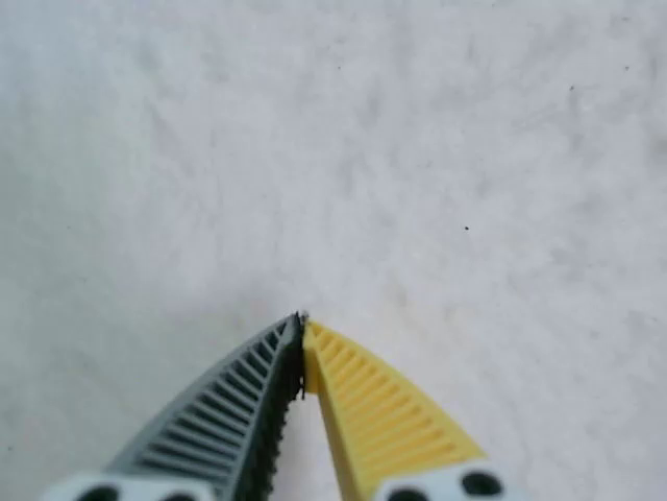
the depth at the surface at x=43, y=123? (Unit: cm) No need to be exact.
around 17cm

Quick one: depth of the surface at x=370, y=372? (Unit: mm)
around 110mm

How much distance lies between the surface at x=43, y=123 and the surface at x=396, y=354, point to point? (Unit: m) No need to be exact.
around 0.15m

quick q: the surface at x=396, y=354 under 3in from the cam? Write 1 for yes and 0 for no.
0

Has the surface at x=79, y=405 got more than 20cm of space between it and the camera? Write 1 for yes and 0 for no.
0

